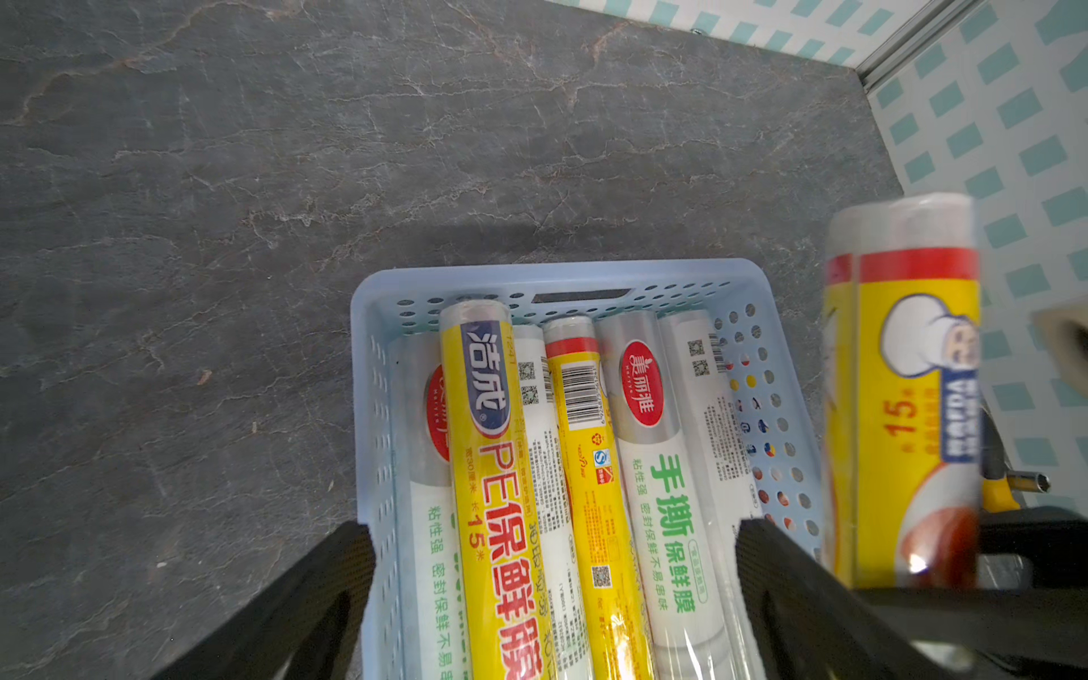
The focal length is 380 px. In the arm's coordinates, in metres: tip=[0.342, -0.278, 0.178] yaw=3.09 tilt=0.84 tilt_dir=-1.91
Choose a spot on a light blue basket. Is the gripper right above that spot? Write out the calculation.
Light blue basket: pixel (398, 301)
Going straight down, the gripper lands at: (491, 512)
Error right in the picture: about -0.050 m
Error up in the picture: about 0.092 m
Picture right, in the arm's axes = (cos(yaw), sin(yaw)) = (cos(3.09), sin(3.09)) = (-0.999, 0.052)
Picture up, in the arm's axes = (-sin(yaw), cos(yaw)) = (-0.052, -0.999)
Move = error right * picture right + error up * picture up = -0.050 * (-0.999, 0.052) + 0.092 * (-0.052, -0.999) = (0.045, -0.095) m
New position = tip + move = (0.342, -0.278) + (0.045, -0.095) = (0.387, -0.373) m
Length of the move = sqrt(0.045^2 + (-0.095)^2) = 0.105 m
Lined up (within 0.02 m)? 0.105 >= 0.02, so no
